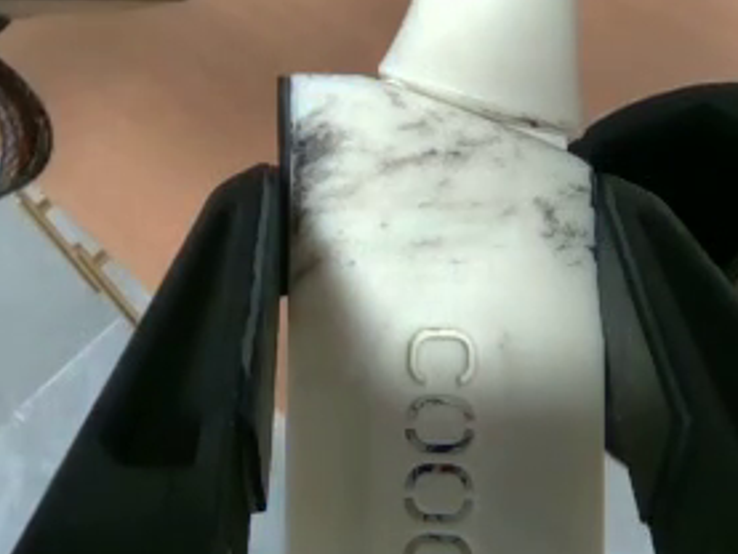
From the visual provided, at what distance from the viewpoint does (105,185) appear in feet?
1.928

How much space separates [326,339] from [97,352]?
4.543 ft

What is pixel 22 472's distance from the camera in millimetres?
1375

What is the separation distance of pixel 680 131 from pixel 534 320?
0.185 meters

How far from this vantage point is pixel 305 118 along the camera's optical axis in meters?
0.132

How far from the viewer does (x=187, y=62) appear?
641mm

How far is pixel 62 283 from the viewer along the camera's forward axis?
1.306 meters

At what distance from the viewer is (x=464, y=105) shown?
0.133 m

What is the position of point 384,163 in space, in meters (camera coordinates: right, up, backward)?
(0.002, 0.017, -0.130)

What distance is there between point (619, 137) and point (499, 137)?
162 millimetres

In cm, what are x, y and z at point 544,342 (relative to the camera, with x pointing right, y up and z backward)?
(2.4, -0.9, -12.1)

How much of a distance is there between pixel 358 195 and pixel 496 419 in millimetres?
38

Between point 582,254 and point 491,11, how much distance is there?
4.1 centimetres

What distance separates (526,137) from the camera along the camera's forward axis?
0.130m

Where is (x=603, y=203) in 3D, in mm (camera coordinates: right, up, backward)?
(34, 11, -124)

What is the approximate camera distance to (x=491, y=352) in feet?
0.397

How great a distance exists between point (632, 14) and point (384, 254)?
52.1cm

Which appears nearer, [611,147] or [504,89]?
[504,89]

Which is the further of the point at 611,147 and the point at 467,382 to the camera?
the point at 611,147

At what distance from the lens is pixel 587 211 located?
0.127 meters
